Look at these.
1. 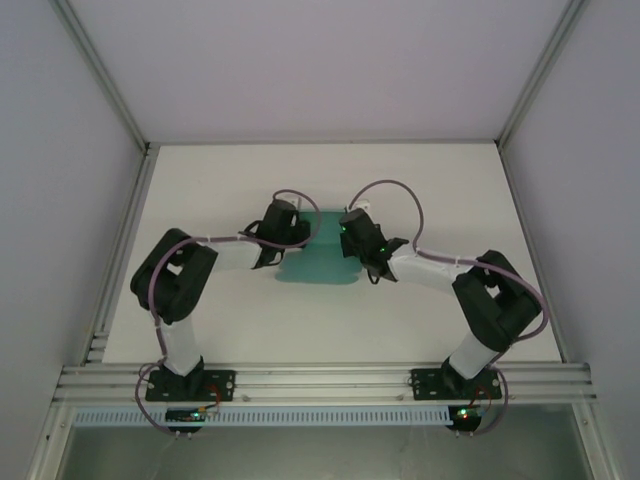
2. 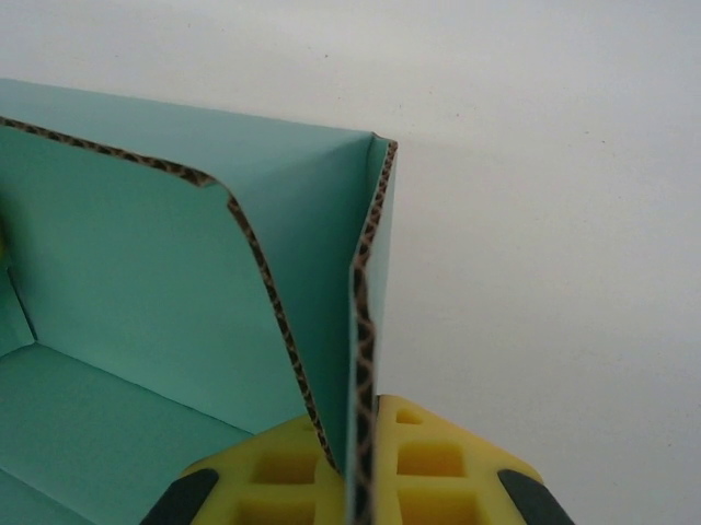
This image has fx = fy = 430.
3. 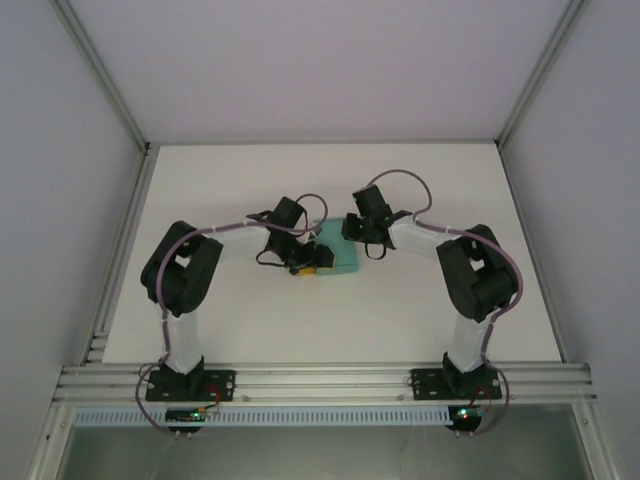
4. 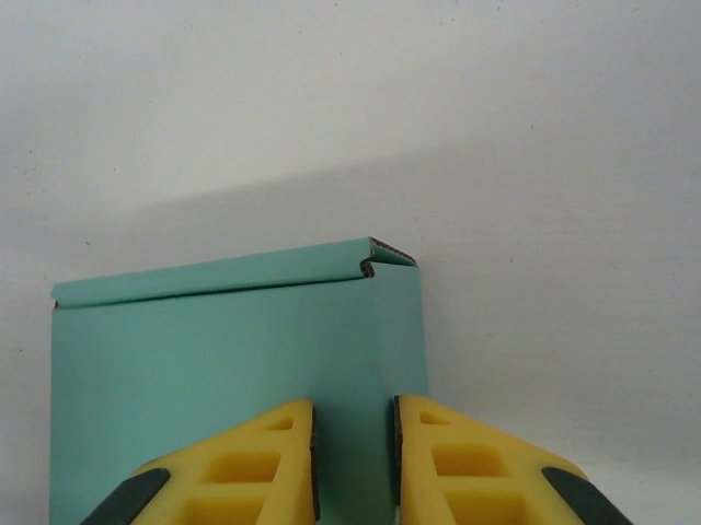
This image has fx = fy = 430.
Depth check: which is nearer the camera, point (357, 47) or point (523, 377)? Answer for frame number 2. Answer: point (523, 377)
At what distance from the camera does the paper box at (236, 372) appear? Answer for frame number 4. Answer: 3.7 inches
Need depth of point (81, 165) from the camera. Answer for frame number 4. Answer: 7.2 inches
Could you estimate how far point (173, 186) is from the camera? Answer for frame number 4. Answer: 6.4 inches
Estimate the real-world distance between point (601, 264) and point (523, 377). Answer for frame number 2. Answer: 2.6 inches
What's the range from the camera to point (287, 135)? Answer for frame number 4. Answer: 5.7 inches
